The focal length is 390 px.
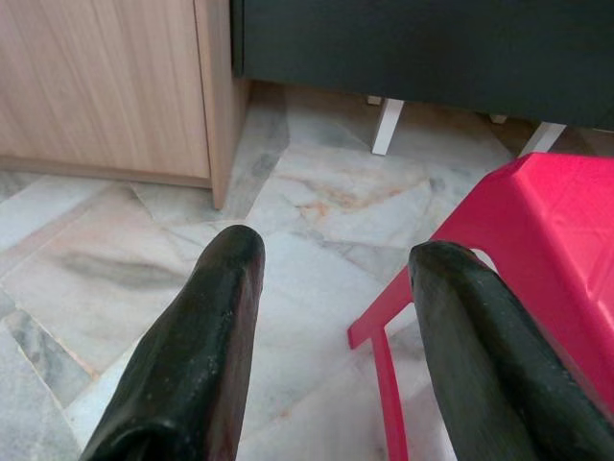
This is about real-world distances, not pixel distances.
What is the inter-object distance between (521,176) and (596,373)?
16.3 cm

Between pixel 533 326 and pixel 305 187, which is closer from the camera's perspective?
pixel 533 326

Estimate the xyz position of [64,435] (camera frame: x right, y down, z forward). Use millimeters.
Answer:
(-344, 286, 547)

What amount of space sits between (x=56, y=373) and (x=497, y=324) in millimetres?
703

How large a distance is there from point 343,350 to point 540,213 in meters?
0.451

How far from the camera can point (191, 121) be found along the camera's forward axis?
656 millimetres

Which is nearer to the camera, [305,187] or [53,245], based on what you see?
[53,245]

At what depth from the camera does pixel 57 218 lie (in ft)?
2.507

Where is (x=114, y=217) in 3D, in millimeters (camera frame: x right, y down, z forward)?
(-392, -30, 783)

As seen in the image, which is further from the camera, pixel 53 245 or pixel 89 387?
pixel 53 245

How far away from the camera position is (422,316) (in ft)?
0.318

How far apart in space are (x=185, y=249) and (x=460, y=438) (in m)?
0.736

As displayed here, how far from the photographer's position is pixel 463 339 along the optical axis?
7.1 cm

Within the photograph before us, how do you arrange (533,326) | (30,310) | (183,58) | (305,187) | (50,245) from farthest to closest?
(305,187)
(50,245)
(30,310)
(183,58)
(533,326)

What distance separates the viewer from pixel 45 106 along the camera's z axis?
25.26 inches

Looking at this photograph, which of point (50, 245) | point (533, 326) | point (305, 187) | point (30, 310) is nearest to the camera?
point (533, 326)

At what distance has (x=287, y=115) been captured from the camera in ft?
3.541

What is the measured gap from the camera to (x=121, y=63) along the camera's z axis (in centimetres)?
58.0

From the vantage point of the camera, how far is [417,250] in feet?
0.323

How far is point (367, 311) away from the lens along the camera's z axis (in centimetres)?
61.9

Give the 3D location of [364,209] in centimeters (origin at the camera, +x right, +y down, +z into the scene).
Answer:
(12.6, -5.1, 89.3)

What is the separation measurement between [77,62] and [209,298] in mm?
667

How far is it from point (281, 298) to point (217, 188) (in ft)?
0.833
